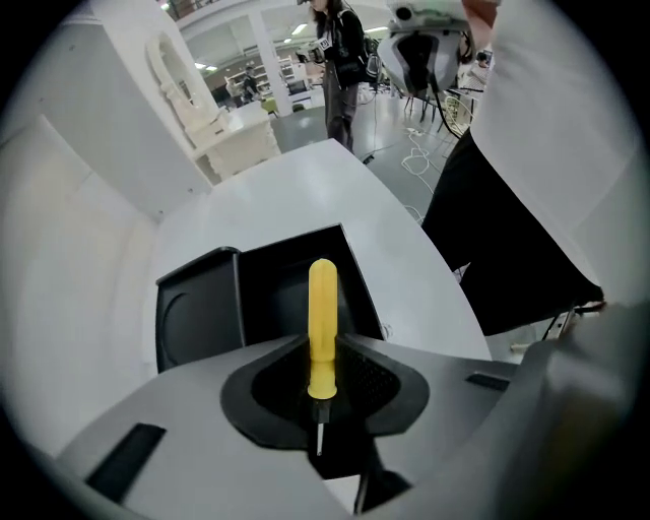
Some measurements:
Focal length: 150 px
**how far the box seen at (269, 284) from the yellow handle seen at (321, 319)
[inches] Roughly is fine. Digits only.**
4

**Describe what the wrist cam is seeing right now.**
A screwdriver is in front of the gripper, with an open black tray or case behind it on a white table. A person in a white top stands close on the right, and another person in dark clothes is further back. The room behind is bright, with a white vanity-style piece with a mirror frame on the left and loose cables on the floor.

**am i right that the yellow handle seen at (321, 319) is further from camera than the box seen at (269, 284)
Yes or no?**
no

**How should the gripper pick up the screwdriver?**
Grip it firmly around the handle and keep the metal tip pointed away from people.

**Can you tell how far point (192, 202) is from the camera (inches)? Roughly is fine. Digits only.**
13

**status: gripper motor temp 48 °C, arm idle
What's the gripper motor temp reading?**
48 °C

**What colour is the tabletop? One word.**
White

